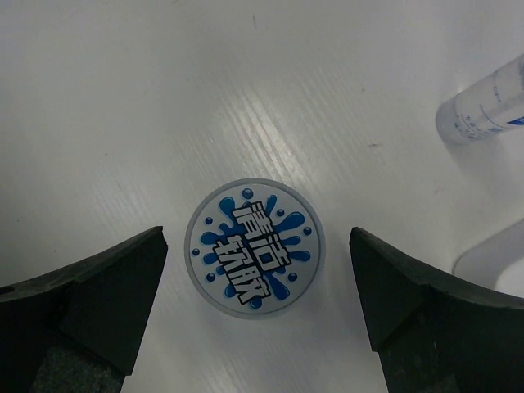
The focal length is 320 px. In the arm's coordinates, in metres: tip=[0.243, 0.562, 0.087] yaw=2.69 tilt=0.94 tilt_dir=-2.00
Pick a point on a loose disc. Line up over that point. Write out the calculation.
Loose disc: at (255, 247)
Where the gripper would land: (256, 235)
Gap right in the picture ≈ -0.001 m
Gap up in the picture ≈ -0.006 m
Picture right, in the arm's axes = (cos(yaw), sin(yaw)) = (cos(2.69), sin(2.69)) = (-0.900, 0.436)
Picture up, in the arm's axes = (-sin(yaw), cos(yaw)) = (-0.436, -0.900)
Move = gap right × picture right + gap up × picture up = -0.001 × (-0.900, 0.436) + (-0.006) × (-0.436, -0.900) = (0.004, 0.005) m
Target = tip + move = (0.243, 0.562) + (0.004, 0.005) = (0.247, 0.567) m
Length of the move = √(0.004² + 0.005²) = 0.006 m
Already lined up (within 0.02 m)? 0.006 < 0.02, so yes
